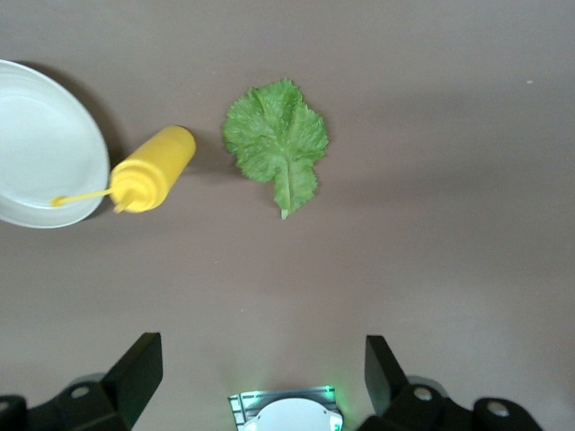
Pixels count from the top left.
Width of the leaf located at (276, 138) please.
About 10.9 cm across.

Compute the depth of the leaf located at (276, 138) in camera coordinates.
I'd say 40.7 cm.

